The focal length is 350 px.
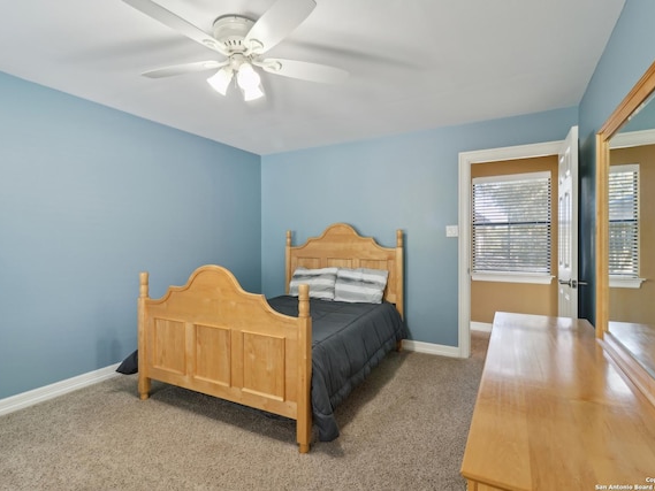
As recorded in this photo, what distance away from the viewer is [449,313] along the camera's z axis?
3.51 metres

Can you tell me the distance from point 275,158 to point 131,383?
295 centimetres

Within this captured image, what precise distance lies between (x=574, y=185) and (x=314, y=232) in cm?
267

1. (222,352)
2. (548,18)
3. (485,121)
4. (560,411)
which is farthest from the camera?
(485,121)

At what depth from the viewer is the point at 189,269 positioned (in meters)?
3.62

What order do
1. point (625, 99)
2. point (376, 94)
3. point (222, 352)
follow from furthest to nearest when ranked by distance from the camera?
point (376, 94) → point (222, 352) → point (625, 99)

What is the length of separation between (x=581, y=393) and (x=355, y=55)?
2022mm

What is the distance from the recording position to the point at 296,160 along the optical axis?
14.2ft

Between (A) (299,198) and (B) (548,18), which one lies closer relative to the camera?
(B) (548,18)

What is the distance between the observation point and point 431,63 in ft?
7.26

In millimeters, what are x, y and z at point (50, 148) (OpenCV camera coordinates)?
(-2049, -715, 2554)

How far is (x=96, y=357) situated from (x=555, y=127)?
438 centimetres

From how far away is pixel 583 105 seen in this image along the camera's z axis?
2.72m

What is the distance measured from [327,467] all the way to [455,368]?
179 cm

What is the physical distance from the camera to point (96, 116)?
282 centimetres

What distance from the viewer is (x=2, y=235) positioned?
232cm

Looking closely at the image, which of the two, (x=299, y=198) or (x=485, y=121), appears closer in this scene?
(x=485, y=121)

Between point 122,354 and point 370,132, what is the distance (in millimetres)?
3187

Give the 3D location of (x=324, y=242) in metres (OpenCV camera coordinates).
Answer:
(-0.04, -0.04, 4.03)

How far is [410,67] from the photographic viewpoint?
226 cm

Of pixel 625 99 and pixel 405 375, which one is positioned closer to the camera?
pixel 625 99

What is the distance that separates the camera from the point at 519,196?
4.23 m

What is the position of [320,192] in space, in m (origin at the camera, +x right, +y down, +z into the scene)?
(-0.08, -0.64, 4.18)
